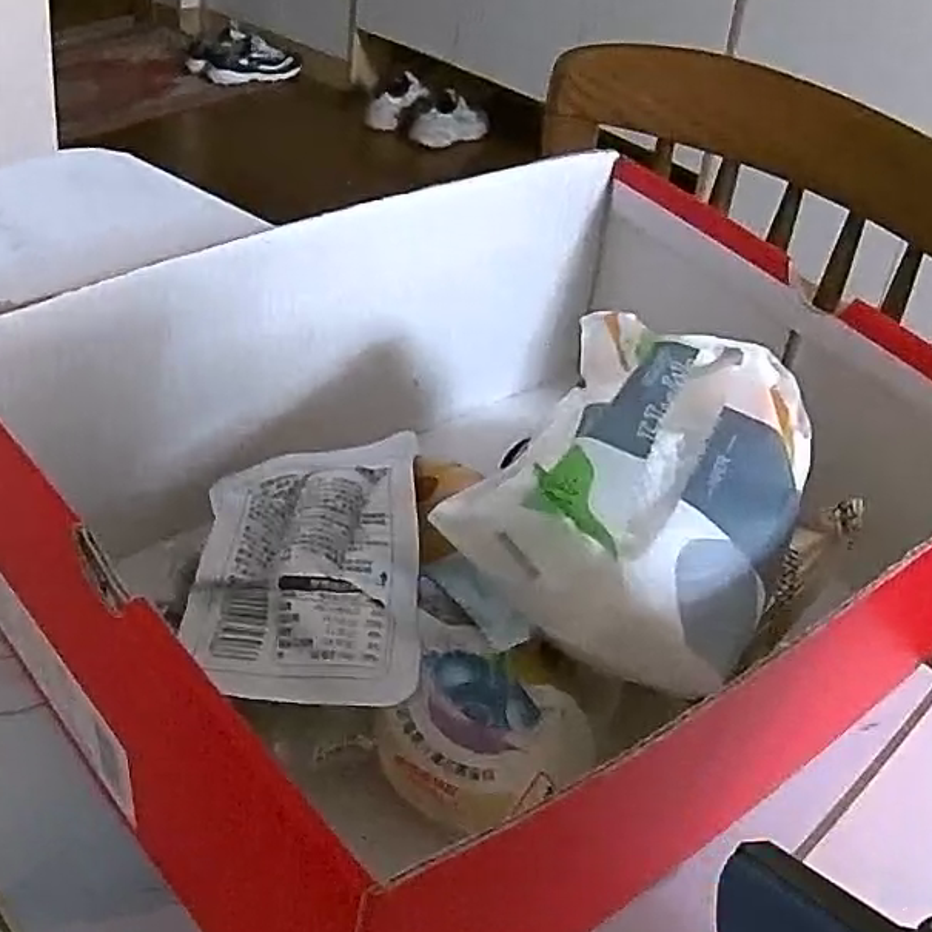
The white printed packet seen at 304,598 is fixed in place; which horizontal direction should the red cardboard box seen at 91,410 be shifted to reach it?
a: left
b: right
b
Does the white printed packet come in narrower than 10cm?
a: Yes
b: No
a
With respect to the picture, does the red cardboard box seen at 91,410 head down or up to reach the white printed packet?
a: up
b: down
b
